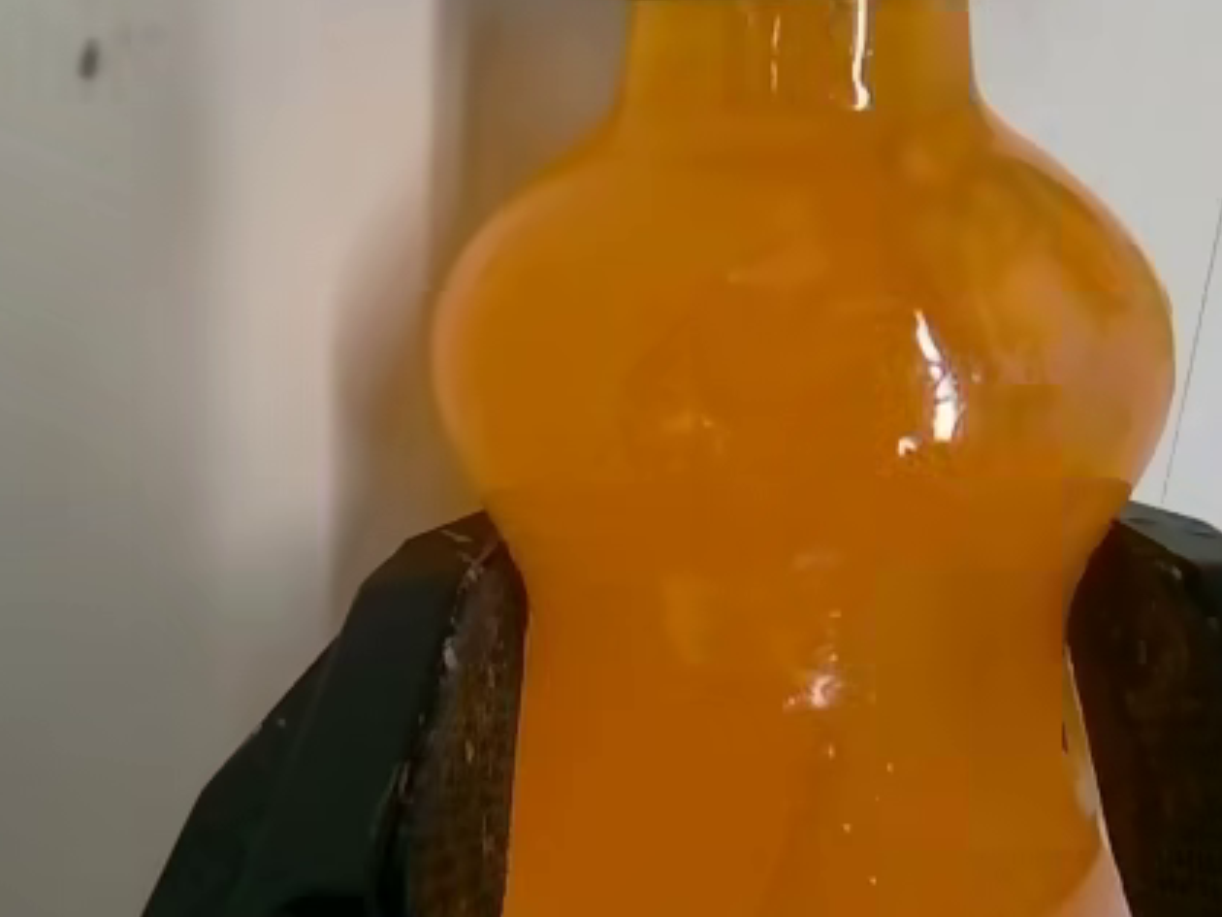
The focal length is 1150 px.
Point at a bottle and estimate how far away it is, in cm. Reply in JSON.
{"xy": [807, 606], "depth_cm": 8.2}
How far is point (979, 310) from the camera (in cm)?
7.9
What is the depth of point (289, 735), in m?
0.067
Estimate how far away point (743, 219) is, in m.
0.080
